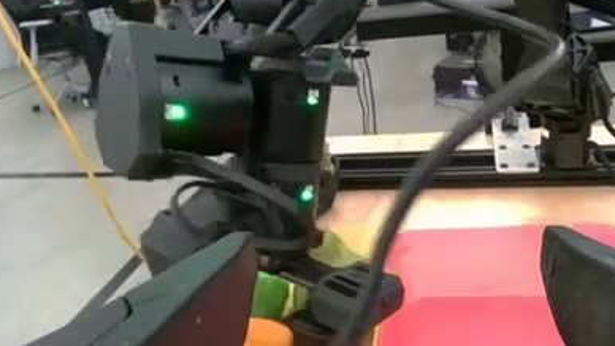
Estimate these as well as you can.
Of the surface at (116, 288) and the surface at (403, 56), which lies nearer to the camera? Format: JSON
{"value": "surface at (116, 288)"}
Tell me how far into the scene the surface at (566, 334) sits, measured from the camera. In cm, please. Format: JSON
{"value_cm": 9.3}
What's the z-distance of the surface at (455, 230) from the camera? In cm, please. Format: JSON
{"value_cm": 43.5}
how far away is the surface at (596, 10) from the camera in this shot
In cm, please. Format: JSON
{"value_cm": 102.2}
